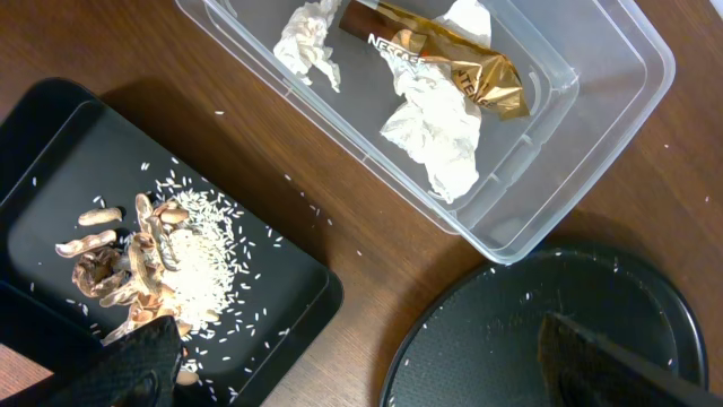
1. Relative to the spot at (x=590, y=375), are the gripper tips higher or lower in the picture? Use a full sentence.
The gripper tips are higher in the picture.
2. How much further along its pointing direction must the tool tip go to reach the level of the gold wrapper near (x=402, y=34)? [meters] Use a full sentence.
To be level with the gold wrapper near (x=402, y=34), the gripper must still advance 0.238 m.
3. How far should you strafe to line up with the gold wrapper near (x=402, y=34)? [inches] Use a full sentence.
The left/right displacement of the gold wrapper near (x=402, y=34) relative to the tool tip is 1.2 in right.
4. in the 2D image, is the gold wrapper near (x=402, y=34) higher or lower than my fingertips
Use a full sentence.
In the 2D image, the gold wrapper near (x=402, y=34) appears higher than the fingertips.
